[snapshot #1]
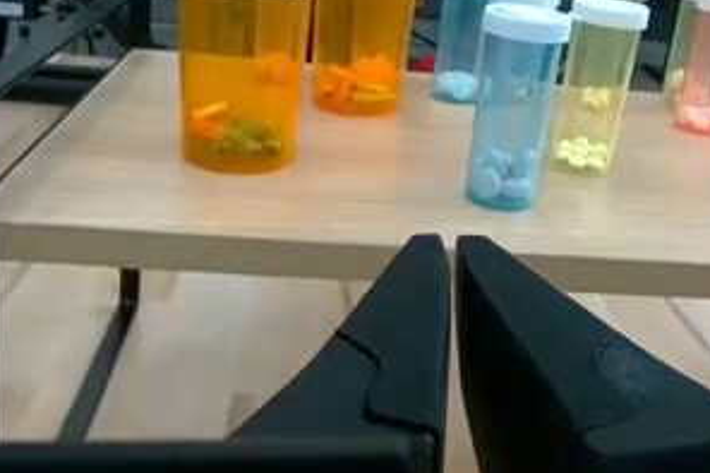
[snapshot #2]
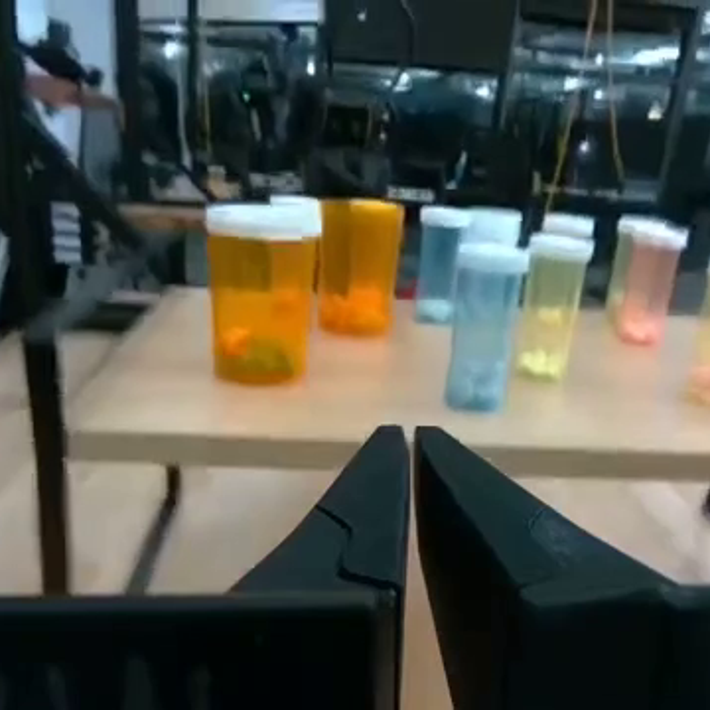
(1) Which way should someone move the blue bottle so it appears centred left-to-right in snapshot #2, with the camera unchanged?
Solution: Left.
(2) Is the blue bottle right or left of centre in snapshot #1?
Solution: Right.
